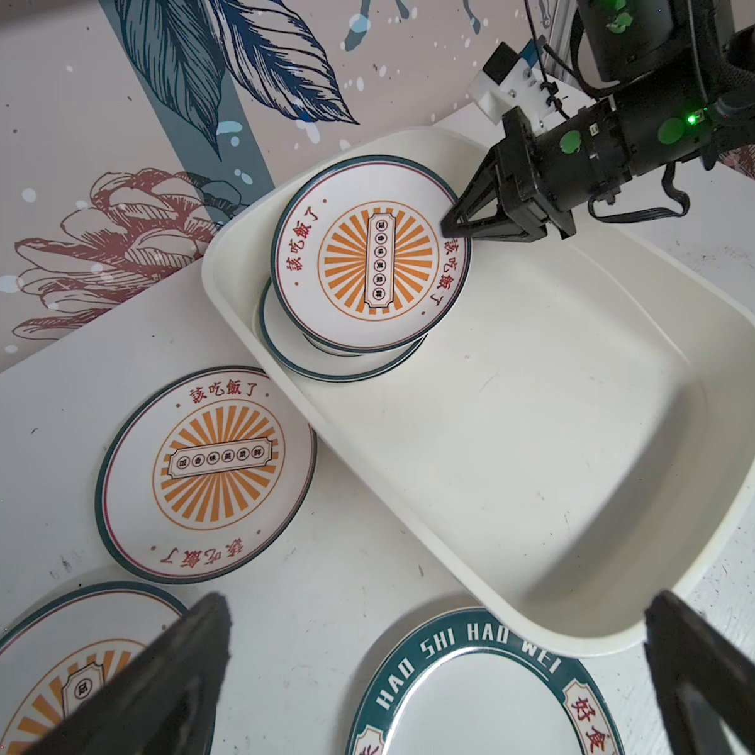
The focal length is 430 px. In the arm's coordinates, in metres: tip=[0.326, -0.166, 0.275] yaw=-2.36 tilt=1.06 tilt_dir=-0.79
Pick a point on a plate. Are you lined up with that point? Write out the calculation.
Plate: pixel (206, 473)
Going straight down, the gripper lands at: (431, 657)
Error right in the picture ≈ -0.197 m
Error up in the picture ≈ 0.129 m
Picture right, in the arm's axes = (cos(yaw), sin(yaw)) = (cos(-2.36), sin(-2.36)) = (-0.710, -0.704)
Picture up, in the arm's axes = (-sin(yaw), cos(yaw)) = (0.704, -0.710)
Move = error right * picture right + error up * picture up = -0.197 * (-0.710, -0.704) + 0.129 * (0.704, -0.710) = (0.231, 0.047) m
Goal = tip + move = (0.326, -0.166) + (0.231, 0.047) = (0.557, -0.119) m
Length of the move = sqrt(0.231^2 + 0.047^2) = 0.236 m
Lined up (within 0.02 m)? 0.236 >= 0.02, so no
